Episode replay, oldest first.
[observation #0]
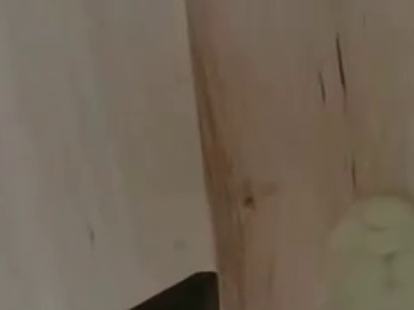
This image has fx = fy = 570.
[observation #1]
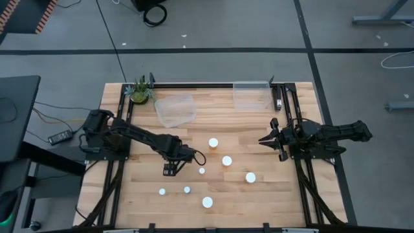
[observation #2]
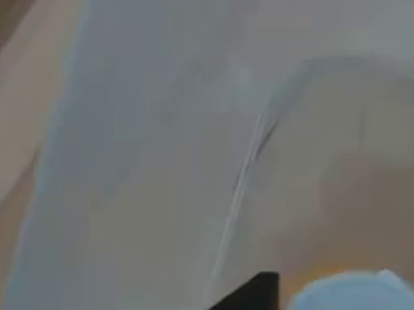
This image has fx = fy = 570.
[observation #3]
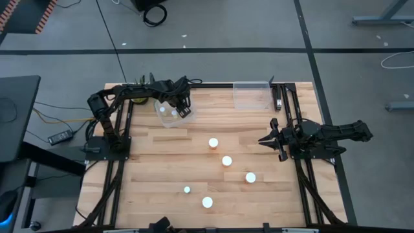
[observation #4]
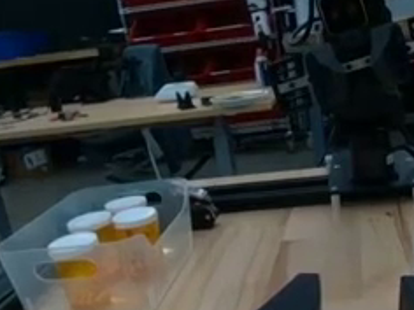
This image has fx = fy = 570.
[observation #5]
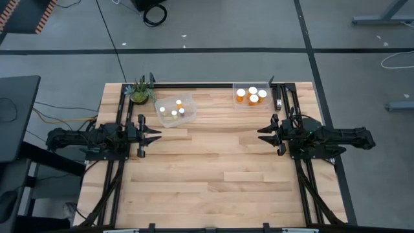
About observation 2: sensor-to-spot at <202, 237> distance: 5.8 inches
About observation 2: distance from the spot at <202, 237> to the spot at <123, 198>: 0.9 inches
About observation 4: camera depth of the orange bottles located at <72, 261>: 20.9 inches
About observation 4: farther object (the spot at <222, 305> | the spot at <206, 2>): the spot at <206, 2>
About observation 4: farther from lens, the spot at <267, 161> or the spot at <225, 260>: the spot at <267, 161>
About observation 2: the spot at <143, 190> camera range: 6.0 inches
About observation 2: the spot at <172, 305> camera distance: 5.8 inches
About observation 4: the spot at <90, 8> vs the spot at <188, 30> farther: the spot at <90, 8>
